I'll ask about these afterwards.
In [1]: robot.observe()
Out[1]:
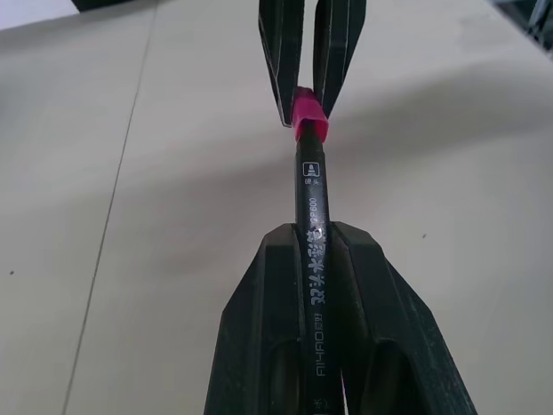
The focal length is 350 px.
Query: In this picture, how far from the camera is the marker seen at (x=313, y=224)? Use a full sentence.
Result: The marker seen at (x=313, y=224) sits 8.9 cm from the camera.
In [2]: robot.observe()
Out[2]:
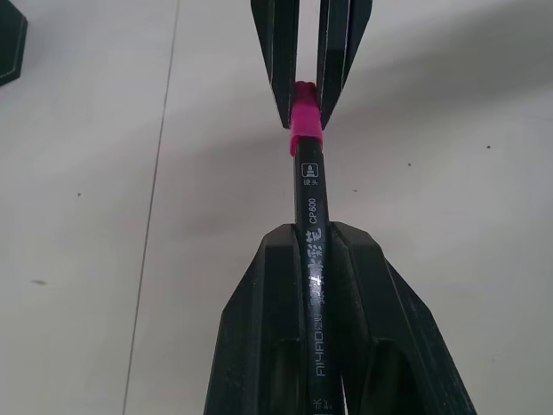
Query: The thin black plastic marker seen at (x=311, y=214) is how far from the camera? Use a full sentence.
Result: From the viewpoint of this photo, the thin black plastic marker seen at (x=311, y=214) is 9.0 cm away.
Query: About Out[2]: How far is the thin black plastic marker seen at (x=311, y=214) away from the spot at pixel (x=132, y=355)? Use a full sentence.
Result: The thin black plastic marker seen at (x=311, y=214) and the spot at pixel (x=132, y=355) are 17.6 cm apart.
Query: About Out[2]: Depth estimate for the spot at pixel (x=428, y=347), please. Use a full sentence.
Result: Measured from the camera, the spot at pixel (x=428, y=347) is 5.9 cm away.
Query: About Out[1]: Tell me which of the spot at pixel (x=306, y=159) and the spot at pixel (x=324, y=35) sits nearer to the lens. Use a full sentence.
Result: Between the spot at pixel (x=306, y=159) and the spot at pixel (x=324, y=35), the one closer to the camera is the spot at pixel (x=306, y=159).
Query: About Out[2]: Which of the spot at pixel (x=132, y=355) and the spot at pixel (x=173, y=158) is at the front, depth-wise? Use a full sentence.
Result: Looking at the spot at pixel (x=132, y=355) and the spot at pixel (x=173, y=158), the camera sits closer to the spot at pixel (x=132, y=355).
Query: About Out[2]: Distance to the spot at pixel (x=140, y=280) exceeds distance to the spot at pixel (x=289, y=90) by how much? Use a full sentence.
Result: The front-to-back separation from the spot at pixel (x=289, y=90) back to the spot at pixel (x=140, y=280) is 11.1 cm.
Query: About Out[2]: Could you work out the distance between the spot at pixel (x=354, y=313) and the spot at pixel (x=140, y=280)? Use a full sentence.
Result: The spot at pixel (x=354, y=313) and the spot at pixel (x=140, y=280) sit about 19.9 cm from each other.
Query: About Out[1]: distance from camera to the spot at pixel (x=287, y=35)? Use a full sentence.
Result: From the look of it, the spot at pixel (x=287, y=35) is 12.2 cm from the camera.
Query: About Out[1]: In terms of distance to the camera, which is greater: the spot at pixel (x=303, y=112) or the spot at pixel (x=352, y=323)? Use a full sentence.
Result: Between the spot at pixel (x=303, y=112) and the spot at pixel (x=352, y=323), the greater distance from the camera belongs to the spot at pixel (x=303, y=112).
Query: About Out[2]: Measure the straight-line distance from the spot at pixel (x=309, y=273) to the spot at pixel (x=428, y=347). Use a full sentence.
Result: The real-world distance between the spot at pixel (x=309, y=273) and the spot at pixel (x=428, y=347) is approximately 3.0 cm.
